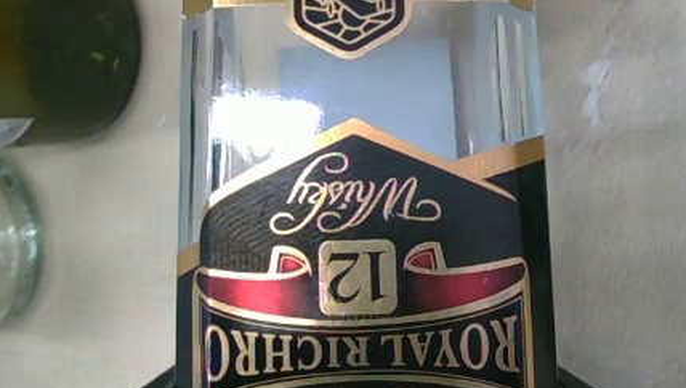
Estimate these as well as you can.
[request] which is nearer, point 492,225 or point 165,286
[reply] point 492,225
[request] From the camera, how far is point 467,191 in cm? Number only.
[reply] 10.6
[request] Please estimate how far point 319,148 lies from point 420,138. (in cm) Number only.
[reply] 1.6
[request] What is the distance between the camera and point 420,138 in cm? Number only.
[reply] 10.7
[request] What is the Euclidean distance between point 165,286 and point 492,225 in cm? Number only.
[reply] 17.5
[request] How far is point 467,191 from point 262,58 in cm? Number only.
[reply] 3.9
[request] How far does point 262,58 lie from the point of view of this shot in cm? Number only.
[reply] 11.2
